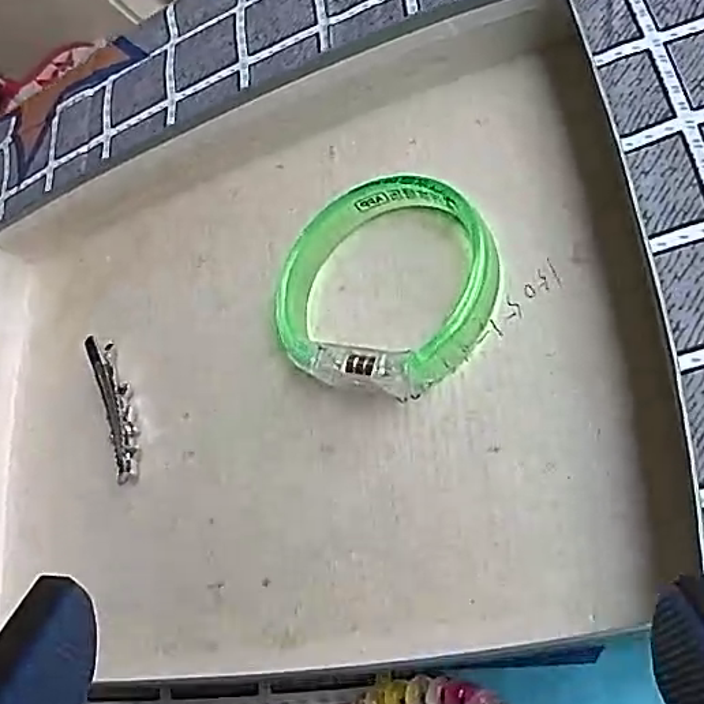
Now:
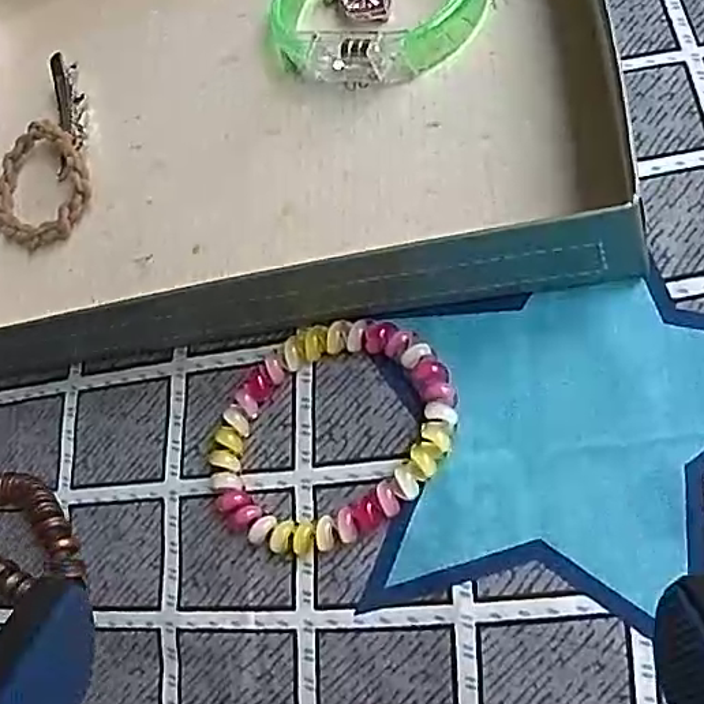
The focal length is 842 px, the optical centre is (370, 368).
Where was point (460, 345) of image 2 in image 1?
[537, 695]
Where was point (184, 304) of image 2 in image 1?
[261, 679]
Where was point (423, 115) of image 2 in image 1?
[468, 427]
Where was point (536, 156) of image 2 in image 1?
[592, 483]
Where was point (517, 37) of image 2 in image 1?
[570, 324]
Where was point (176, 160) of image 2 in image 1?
[232, 473]
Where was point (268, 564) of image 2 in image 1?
out of view
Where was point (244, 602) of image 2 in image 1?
out of view
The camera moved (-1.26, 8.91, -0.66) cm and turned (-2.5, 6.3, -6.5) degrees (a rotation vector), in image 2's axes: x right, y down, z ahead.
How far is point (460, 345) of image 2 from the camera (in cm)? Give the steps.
Match in image 1: (537, 695)
Lens distortion: too large to triangulate
Depth ~ 22.5 cm
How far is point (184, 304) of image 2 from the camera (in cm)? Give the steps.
Match in image 1: (261, 679)
Lens distortion: too large to triangulate
Depth ~ 22.8 cm
